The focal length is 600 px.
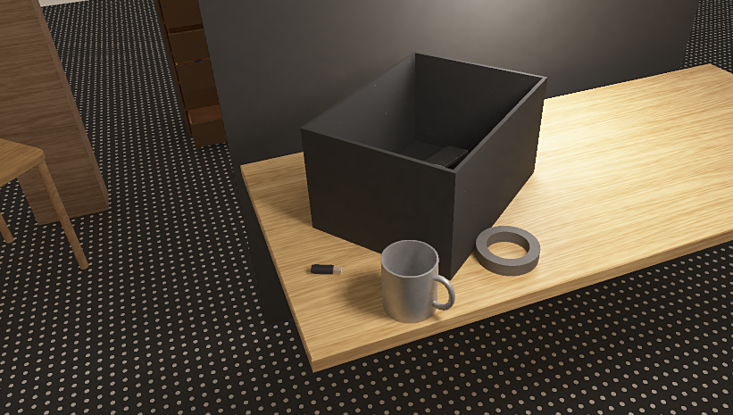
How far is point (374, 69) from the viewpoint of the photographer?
1475 mm

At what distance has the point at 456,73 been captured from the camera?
1.267m

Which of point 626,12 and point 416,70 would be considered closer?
point 416,70

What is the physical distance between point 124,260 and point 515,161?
1.513 meters

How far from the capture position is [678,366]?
5.344 ft

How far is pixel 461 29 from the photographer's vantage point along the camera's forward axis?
149.8 centimetres

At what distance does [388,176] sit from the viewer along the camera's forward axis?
98.2cm

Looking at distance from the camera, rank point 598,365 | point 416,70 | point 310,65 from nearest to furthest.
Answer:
point 416,70
point 310,65
point 598,365

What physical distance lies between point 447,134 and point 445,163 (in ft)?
0.480

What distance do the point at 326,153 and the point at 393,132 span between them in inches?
12.56

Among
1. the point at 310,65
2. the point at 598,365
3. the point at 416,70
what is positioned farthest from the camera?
the point at 598,365

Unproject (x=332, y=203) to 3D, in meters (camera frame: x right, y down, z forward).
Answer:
(-0.062, -0.007, 1.099)

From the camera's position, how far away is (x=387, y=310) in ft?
3.167

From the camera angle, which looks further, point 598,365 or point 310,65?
point 598,365

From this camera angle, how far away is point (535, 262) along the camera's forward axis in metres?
1.037

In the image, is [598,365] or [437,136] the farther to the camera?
[598,365]

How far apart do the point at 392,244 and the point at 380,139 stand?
383 mm

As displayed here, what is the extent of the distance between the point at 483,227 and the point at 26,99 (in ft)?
5.607

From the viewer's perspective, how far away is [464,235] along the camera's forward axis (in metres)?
1.022

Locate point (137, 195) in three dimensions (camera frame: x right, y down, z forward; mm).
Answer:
(-933, -51, 2441)

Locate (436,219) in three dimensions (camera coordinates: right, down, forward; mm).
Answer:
(114, 20, 974)

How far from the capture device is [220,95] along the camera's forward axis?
1377 mm

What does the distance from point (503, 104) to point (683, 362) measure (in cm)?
95.5
